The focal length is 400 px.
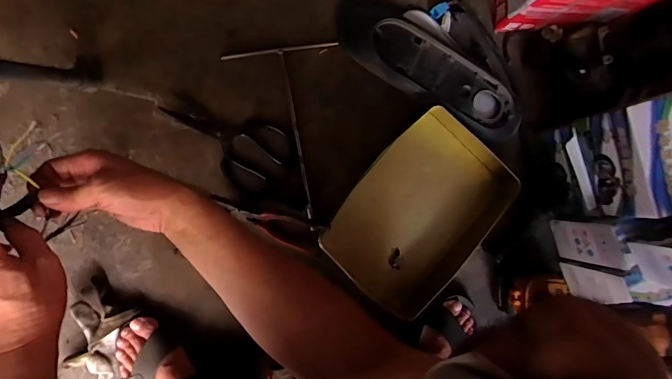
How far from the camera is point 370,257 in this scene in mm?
689

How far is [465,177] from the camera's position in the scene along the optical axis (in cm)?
70.0

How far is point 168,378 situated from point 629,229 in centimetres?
71.9

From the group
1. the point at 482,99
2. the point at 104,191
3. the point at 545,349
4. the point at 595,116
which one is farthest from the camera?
the point at 482,99

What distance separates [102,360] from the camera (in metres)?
0.60

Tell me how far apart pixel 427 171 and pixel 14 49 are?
676mm

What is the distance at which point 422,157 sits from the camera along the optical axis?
0.68 metres

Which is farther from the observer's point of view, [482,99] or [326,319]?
[482,99]

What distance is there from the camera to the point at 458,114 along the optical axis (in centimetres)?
68.1

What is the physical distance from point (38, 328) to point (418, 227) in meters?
0.54

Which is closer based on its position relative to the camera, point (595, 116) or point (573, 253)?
point (595, 116)

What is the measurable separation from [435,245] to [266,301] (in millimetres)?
392

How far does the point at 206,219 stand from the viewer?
15.24 inches

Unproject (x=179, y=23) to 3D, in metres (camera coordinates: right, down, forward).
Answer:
(-0.251, -0.266, 0.639)

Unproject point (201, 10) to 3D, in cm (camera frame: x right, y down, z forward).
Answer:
(-21.9, -29.0, 64.7)

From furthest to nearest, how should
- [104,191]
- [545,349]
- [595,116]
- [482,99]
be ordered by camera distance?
[482,99] > [595,116] > [104,191] > [545,349]

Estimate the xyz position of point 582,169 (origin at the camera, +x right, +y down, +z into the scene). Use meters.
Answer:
(0.394, -0.032, 0.636)

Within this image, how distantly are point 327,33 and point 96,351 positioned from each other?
2.036ft

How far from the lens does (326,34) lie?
672 millimetres

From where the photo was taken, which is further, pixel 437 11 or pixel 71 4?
pixel 437 11

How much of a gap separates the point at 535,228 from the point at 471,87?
0.28m

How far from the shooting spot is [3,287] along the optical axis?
0.32 meters

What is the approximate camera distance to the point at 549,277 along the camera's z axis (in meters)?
0.67
